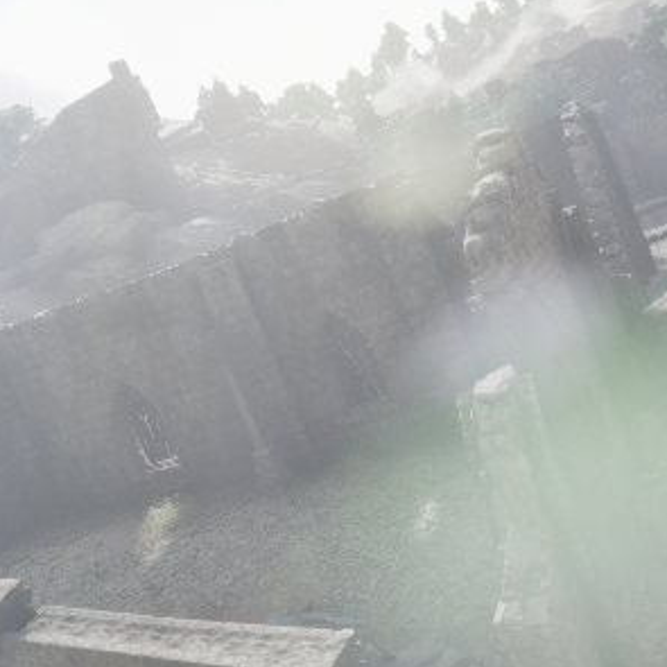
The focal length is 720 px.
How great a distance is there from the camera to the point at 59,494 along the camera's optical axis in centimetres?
2671

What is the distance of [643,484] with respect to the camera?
1345cm

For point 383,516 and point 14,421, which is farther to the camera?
point 14,421

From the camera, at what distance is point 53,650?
13354mm

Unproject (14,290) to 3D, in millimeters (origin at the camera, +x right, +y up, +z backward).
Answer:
(-20009, 3260, -51683)

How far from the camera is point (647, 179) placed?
138ft

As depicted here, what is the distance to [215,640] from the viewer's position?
1241 centimetres

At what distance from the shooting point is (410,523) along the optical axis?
16.6m

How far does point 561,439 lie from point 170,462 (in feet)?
51.9

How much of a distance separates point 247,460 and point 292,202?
36.8m

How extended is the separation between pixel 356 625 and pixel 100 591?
809cm

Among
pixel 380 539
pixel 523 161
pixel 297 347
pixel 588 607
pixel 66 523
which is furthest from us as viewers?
pixel 66 523

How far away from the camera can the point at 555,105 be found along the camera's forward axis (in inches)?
1841

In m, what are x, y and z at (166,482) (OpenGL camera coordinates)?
(-4.89, -4.43, -24.65)

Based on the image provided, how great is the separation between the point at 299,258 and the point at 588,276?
7.99 metres

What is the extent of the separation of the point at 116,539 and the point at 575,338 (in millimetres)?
15369

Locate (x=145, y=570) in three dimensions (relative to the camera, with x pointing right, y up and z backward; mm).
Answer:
(-4310, -5618, -19773)

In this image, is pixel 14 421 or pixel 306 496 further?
pixel 14 421

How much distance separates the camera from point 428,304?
742 inches

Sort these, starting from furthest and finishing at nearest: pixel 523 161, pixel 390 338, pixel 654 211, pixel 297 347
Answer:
pixel 654 211
pixel 297 347
pixel 390 338
pixel 523 161

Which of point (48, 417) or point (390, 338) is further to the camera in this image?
point (48, 417)

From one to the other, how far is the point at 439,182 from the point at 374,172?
1513 inches

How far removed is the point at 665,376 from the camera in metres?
17.1
